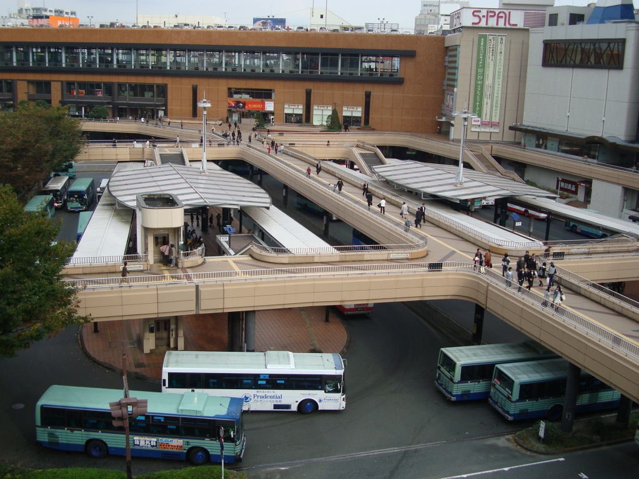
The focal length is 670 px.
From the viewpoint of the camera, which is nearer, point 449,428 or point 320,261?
point 449,428

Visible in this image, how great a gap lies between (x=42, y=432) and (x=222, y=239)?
17.2 m

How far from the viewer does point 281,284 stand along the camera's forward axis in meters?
27.3

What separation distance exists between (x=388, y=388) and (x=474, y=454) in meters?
5.47

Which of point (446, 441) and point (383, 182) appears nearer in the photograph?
point (446, 441)

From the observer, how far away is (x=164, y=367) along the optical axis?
24.5 metres

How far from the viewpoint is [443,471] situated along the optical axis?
73.5ft

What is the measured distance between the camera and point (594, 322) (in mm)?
25094

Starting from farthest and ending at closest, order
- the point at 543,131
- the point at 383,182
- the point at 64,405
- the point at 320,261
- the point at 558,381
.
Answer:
the point at 543,131 → the point at 383,182 → the point at 320,261 → the point at 558,381 → the point at 64,405

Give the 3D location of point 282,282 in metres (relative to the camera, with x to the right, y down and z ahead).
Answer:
(-1.50, 1.74, 27.33)

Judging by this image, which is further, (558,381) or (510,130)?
(510,130)

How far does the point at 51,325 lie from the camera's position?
22.0 metres

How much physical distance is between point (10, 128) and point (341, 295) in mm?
34155

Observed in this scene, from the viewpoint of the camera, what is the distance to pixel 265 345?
3158 cm

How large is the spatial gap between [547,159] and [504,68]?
48.0 feet

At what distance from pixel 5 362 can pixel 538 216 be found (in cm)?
4349

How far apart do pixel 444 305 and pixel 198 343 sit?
47.8ft

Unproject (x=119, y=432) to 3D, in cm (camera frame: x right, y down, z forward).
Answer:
(-659, 637, 2212)

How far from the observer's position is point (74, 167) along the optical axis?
68562 millimetres

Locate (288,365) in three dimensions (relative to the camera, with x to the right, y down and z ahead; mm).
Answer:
(-1179, 4774, 25328)

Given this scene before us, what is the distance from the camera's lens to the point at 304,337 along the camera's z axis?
3300 cm

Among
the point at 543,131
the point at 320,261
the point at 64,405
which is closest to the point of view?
the point at 64,405

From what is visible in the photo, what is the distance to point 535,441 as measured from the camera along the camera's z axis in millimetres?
24266
